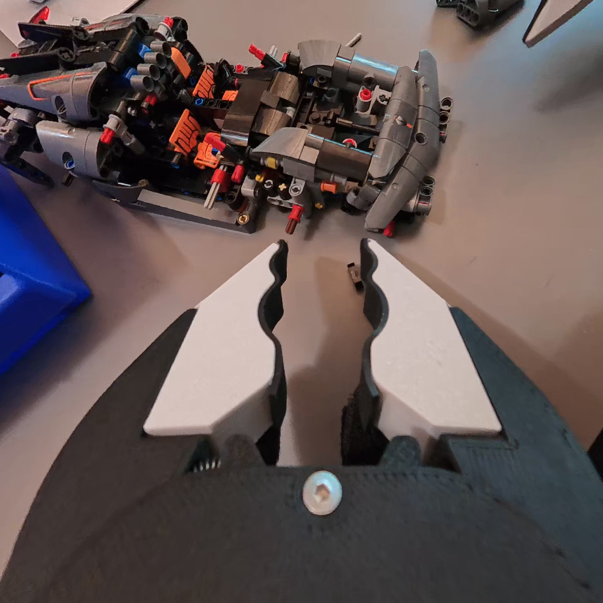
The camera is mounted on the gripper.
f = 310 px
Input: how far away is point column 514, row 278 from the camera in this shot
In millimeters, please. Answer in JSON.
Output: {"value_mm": 151}
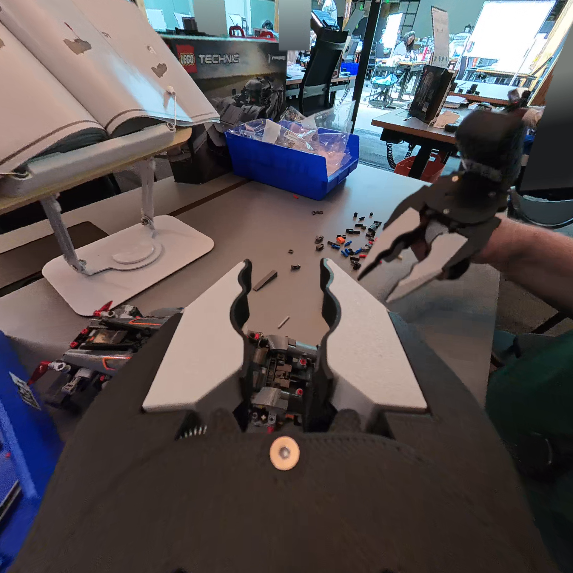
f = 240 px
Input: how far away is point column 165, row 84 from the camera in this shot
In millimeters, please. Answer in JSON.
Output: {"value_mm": 370}
